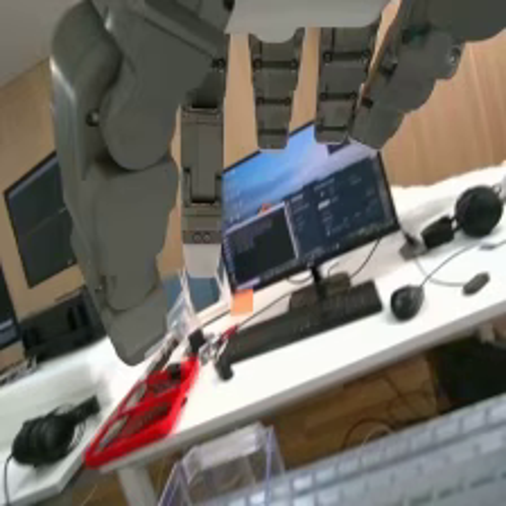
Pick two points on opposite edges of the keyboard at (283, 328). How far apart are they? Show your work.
True size ≈ 43.2 cm
Endpoints: (224, 350), (377, 295)
Size in the image = √((377 − 224)² + (350 − 295)²) = 163 px
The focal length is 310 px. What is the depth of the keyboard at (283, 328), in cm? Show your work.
Depth = focal length × true size ÷ size in the image = 310 × 43.2 ÷ 163 = 82.2 cm
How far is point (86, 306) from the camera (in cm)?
100.8
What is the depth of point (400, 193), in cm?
98.6
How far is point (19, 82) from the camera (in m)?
2.831
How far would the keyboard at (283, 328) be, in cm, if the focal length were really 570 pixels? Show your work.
Depth = focal length × true size ÷ size in the image = 570 × 43.2 ÷ 163 = 151.1 cm
